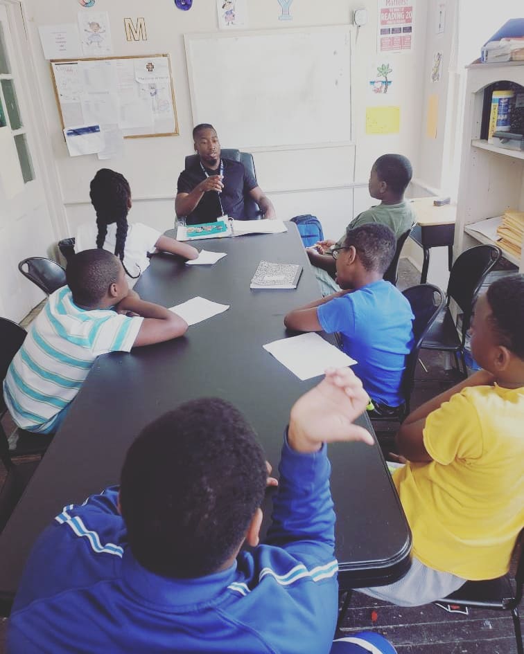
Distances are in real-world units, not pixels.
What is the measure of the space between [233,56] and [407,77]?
1445mm

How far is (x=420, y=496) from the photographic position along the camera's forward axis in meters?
1.12

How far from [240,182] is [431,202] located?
1.37 meters

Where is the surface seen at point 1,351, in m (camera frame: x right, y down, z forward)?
(-0.91, 0.09, 1.74)

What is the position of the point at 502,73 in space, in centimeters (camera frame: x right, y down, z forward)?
(108, -114, 222)

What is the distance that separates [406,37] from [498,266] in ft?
7.77

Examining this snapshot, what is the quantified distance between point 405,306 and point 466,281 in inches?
26.6

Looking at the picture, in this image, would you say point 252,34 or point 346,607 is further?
point 252,34

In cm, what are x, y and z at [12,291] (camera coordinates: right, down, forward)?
(-182, -26, 360)

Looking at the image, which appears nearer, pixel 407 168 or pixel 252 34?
pixel 407 168

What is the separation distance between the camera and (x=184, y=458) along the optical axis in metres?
0.55

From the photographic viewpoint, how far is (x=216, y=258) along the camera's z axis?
242 centimetres

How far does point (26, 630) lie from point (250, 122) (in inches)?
164

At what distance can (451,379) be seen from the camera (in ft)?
8.91

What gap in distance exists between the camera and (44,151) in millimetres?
4160

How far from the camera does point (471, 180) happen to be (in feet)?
8.87

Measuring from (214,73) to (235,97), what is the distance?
25 cm

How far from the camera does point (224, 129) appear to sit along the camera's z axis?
13.8ft

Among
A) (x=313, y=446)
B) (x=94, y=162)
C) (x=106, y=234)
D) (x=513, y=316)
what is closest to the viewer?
(x=313, y=446)

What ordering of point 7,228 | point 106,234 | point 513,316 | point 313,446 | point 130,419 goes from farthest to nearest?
point 7,228
point 106,234
point 130,419
point 513,316
point 313,446

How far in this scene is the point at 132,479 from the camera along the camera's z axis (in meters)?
0.57

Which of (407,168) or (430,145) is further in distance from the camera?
(430,145)

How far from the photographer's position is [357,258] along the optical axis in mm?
1664
